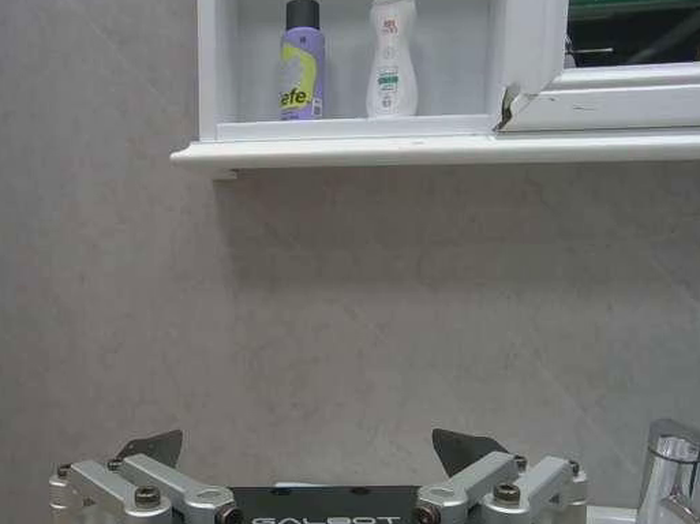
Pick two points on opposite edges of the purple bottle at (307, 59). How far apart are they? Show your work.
Real size ≈ 4.2 cm
Edges: (281, 59), (324, 59)
Size in pixels = 324 - 281 = 43 px
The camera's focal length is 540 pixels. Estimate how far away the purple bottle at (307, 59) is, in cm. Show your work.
Distance from the camera = focal length × real size / size in pixels = 540 × 4.2 / 43 = 52.7 cm
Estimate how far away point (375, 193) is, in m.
0.59
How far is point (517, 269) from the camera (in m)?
0.57
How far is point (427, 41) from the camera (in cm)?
56.8
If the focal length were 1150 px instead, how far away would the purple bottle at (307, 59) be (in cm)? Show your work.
Distance from the camera = focal length × real size / size in pixels = 1150 × 4.2 / 43 = 112.3 cm
